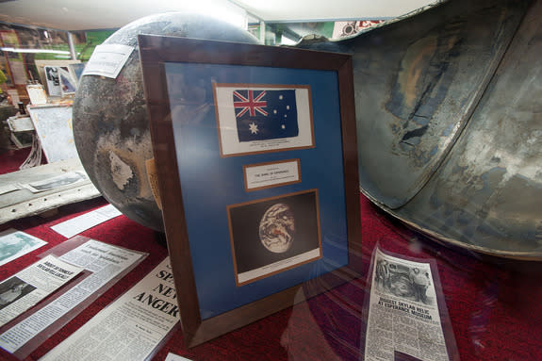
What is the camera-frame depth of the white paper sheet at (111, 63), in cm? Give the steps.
Edge pixels: (81, 75), (134, 47)
Actual size parallel to the image plane ≈ 14.0 cm
Apparent size = √((134 − 81)² + (75 − 47)²) = 60 px
Focal length ≈ 230 px
Distance from the camera = focal length × actual size / apparent size = 230 × 14.0 / 60 = 53.7 cm
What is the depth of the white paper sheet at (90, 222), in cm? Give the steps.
Edge pixels: (57, 233), (117, 209)
Actual size parallel to the image plane ≈ 27.0 cm
Apparent size = √((117 − 57)² + (233 − 209)²) = 65 px
Distance from the camera = focal length × actual size / apparent size = 230 × 27.0 / 65 = 95.5 cm
